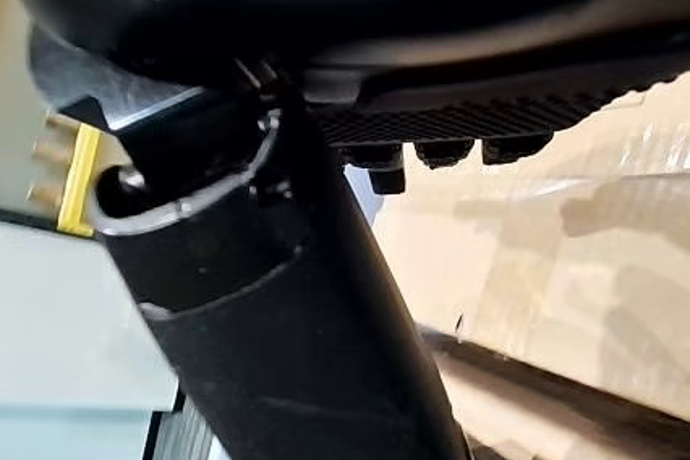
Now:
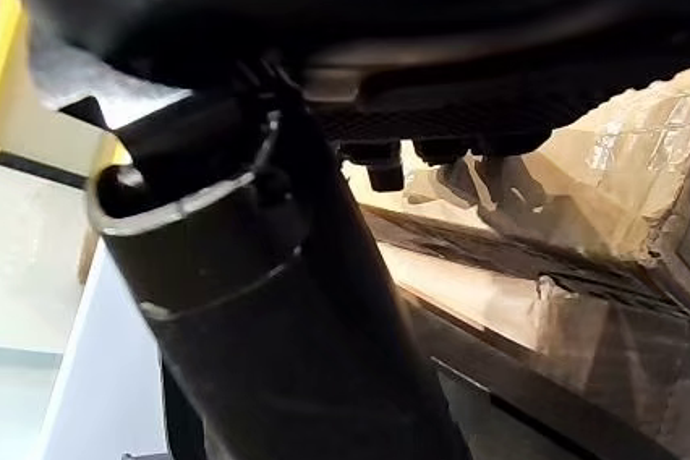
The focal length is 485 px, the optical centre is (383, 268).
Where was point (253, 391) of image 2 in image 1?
on the gripper
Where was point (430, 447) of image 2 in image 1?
on the gripper
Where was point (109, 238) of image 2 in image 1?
on the gripper
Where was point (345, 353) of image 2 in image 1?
on the gripper
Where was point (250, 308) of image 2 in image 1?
on the gripper
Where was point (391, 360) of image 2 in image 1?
on the gripper
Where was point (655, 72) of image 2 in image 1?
on the gripper
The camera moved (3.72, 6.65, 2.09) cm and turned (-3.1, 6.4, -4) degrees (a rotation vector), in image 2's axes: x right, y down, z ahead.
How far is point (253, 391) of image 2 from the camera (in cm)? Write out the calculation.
In image 1: it moves with the camera, so can't triangulate
Depth by eye ~ 6.7 cm
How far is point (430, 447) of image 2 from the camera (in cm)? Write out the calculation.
In image 1: it moves with the camera, so can't triangulate
Depth by eye ~ 7.8 cm
